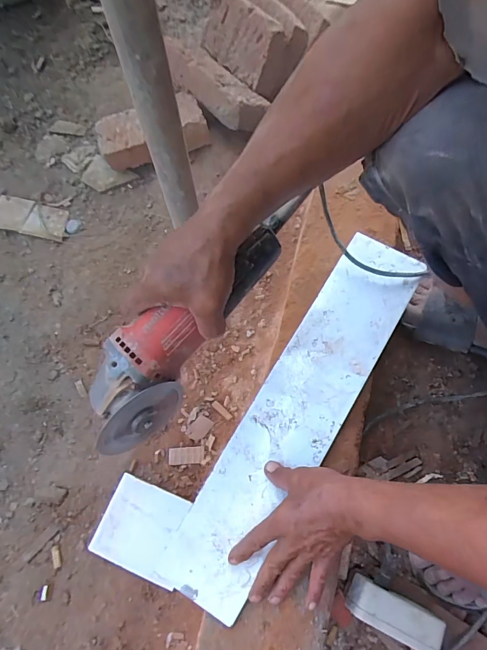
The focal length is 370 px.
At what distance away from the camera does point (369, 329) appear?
471mm

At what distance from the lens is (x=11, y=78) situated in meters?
0.892

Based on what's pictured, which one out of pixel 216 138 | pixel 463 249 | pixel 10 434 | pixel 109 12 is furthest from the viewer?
pixel 216 138

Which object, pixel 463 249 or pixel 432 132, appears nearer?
pixel 432 132

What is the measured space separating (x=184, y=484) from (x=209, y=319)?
0.993 ft

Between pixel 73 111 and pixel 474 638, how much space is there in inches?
44.48

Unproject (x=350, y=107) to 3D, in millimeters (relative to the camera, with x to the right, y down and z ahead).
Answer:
(74, -144, 262)

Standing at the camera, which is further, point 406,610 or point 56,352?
point 56,352

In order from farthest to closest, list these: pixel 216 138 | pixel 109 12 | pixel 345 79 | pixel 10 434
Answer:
pixel 216 138, pixel 10 434, pixel 109 12, pixel 345 79

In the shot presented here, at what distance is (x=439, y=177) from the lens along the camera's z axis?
267 mm

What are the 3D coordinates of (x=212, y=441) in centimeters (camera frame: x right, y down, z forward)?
(-4.5, 17.6, 54.1)

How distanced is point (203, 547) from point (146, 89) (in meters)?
0.466

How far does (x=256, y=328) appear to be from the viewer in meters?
0.609

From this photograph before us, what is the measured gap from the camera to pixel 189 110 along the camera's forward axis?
0.720 metres

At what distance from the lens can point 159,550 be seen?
0.477 m

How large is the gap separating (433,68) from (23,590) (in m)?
0.721

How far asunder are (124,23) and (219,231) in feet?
0.597

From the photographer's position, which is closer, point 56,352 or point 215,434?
point 215,434

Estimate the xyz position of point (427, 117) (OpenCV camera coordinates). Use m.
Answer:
(0.128, -0.141, 0.264)

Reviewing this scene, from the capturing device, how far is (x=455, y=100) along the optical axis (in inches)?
10.17

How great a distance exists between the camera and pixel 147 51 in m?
0.352

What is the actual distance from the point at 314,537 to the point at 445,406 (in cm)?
31.6

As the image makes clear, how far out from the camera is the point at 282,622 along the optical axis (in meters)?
0.371
